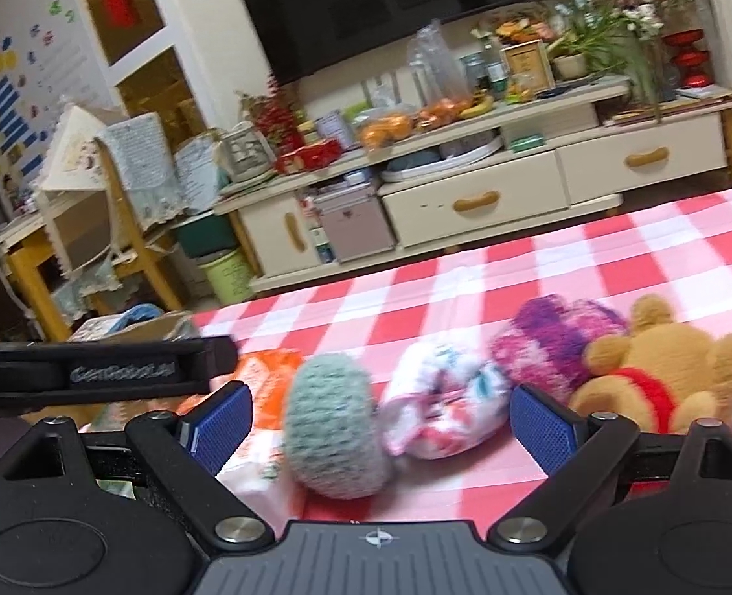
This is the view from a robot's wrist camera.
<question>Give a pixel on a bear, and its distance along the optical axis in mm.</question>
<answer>(664, 365), 186 millimeters</answer>
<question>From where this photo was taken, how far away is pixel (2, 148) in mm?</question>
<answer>Around 2053 millimeters.</answer>
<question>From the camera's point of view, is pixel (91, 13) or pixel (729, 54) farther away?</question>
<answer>That would be pixel (91, 13).</answer>
